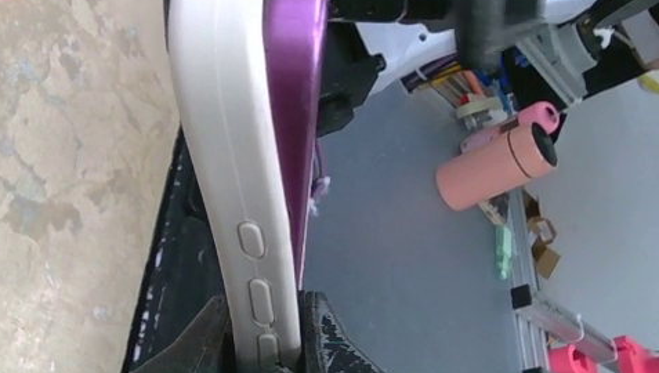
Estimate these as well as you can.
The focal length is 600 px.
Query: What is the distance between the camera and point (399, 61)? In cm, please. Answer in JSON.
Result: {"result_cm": 43.0}
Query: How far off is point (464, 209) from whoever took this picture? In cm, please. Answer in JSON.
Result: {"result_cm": 79.8}
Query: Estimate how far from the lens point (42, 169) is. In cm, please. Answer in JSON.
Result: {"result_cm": 37.6}
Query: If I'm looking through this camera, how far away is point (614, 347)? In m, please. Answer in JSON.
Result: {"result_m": 0.959}
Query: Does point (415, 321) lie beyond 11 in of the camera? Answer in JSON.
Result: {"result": true}
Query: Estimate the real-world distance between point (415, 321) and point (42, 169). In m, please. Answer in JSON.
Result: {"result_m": 0.390}
